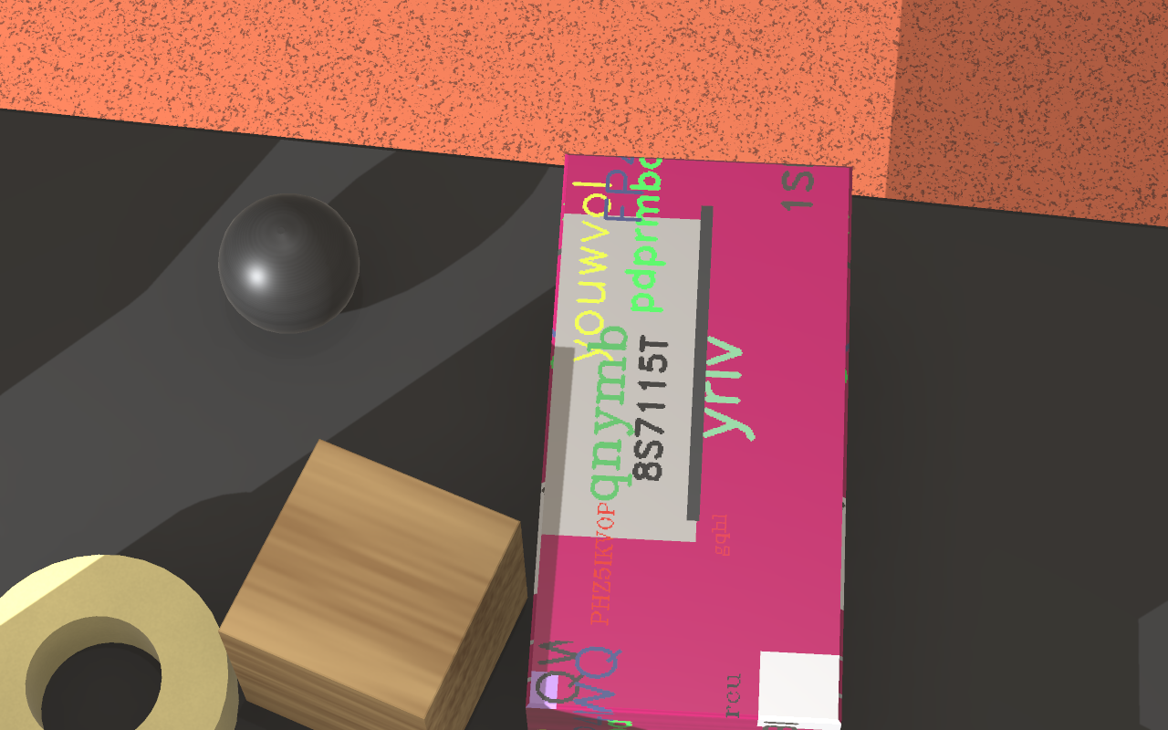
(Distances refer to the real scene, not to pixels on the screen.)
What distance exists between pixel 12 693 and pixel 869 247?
0.798 feet

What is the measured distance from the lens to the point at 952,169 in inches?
64.38

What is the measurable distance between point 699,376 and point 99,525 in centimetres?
16.5

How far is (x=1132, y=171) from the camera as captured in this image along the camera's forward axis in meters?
1.63

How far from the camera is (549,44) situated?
5.500 feet

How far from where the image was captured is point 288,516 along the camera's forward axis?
61.1 cm

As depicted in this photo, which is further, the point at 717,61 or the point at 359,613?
the point at 717,61

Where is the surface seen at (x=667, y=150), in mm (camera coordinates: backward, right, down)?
(-1643, 51, -132)

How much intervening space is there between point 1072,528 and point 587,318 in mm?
142

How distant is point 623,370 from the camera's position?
1.965 feet

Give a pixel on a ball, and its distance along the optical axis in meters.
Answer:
(288, 263), 0.658 meters

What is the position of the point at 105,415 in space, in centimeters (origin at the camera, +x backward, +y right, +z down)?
(-67.8, -12.1, 1.3)

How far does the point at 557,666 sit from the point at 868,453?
0.13m

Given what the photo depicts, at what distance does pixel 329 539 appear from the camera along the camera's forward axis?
609 mm

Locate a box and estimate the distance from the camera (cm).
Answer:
(694,449), 59.1 cm

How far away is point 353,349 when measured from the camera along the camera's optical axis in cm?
68.5

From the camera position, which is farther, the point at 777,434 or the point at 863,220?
the point at 863,220

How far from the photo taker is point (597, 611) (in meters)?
0.57

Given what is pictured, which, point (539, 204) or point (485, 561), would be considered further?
point (539, 204)
